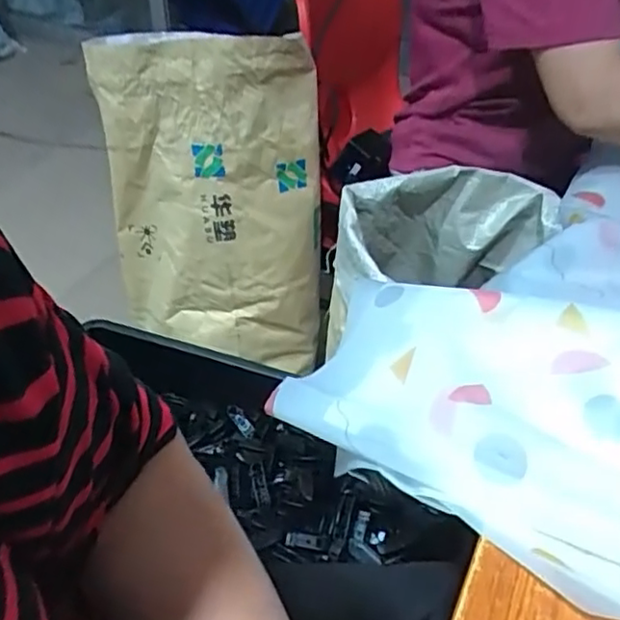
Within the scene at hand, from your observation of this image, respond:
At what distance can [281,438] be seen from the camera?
2.754 ft

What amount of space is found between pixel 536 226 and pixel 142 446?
0.614 meters

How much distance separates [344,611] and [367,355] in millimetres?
200

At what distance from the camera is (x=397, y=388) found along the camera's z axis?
46.1cm

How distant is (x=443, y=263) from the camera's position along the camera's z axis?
0.886m

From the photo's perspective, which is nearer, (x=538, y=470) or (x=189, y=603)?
(x=189, y=603)

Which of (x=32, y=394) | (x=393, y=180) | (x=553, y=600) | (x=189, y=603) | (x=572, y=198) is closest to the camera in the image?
(x=32, y=394)

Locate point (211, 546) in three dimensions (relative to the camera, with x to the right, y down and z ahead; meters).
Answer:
(-0.046, 0.111, 0.300)

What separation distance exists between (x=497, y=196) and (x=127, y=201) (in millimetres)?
497

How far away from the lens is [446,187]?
2.607 ft

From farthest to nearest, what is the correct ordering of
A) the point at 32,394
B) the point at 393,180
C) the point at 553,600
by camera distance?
the point at 393,180 → the point at 553,600 → the point at 32,394

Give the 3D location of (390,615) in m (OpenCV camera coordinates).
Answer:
(0.060, 0.229, 0.479)

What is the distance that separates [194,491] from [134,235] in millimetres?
659

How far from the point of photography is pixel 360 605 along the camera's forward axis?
496mm

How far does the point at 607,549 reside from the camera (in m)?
0.366

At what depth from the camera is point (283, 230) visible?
34.29 inches

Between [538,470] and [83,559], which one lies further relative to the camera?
[538,470]

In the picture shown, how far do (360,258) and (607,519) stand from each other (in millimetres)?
382

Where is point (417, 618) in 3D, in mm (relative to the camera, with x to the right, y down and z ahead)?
(79, 227, 470)

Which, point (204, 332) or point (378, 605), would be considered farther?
point (204, 332)

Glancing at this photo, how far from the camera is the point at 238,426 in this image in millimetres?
891

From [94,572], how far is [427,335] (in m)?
0.284

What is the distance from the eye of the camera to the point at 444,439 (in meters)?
0.409
